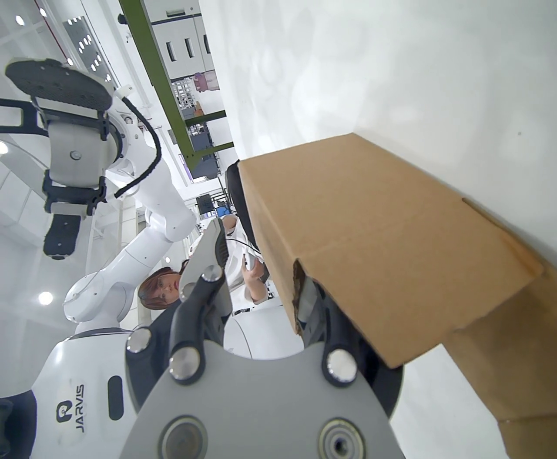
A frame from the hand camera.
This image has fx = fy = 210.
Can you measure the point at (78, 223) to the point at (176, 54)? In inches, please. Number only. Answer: 67.0
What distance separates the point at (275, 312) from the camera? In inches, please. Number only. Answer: 21.3
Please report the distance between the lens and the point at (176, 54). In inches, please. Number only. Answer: 53.1
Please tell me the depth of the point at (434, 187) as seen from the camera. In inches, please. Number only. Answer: 3.5
